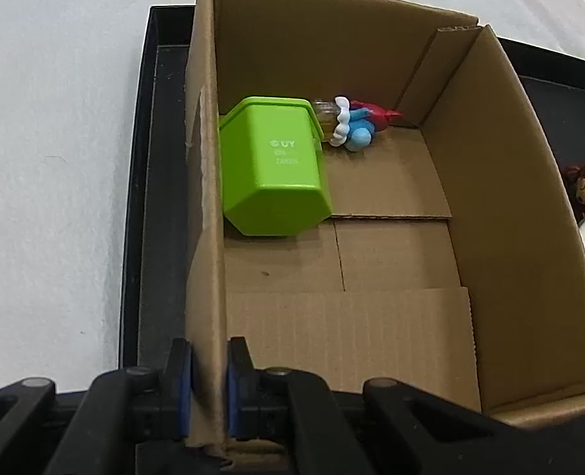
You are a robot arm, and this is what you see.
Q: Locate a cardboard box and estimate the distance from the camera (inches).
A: (x=206, y=204), 5.6 inches
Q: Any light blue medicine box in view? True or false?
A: False
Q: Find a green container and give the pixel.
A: (x=274, y=172)
